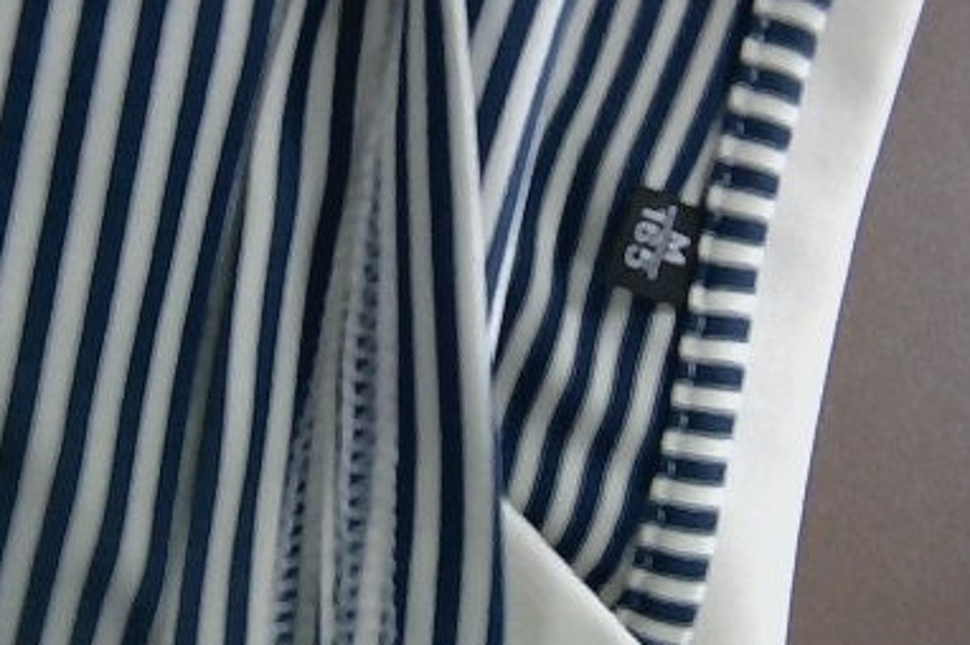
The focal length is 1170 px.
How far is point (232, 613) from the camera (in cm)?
14.4
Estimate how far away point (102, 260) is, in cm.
13.6
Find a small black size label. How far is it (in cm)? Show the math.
Pixel: (656, 250)
Edges: (642, 296), (671, 196)
Size in pixels = sqrt((671 - 642)^2 + (296 - 196)^2) = 104 px
Real size: about 1.4 cm
Distance from the camera = focal length * real size / size in pixels = 1170 * 1.4 / 104 = 15.8 cm
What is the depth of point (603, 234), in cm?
15.6
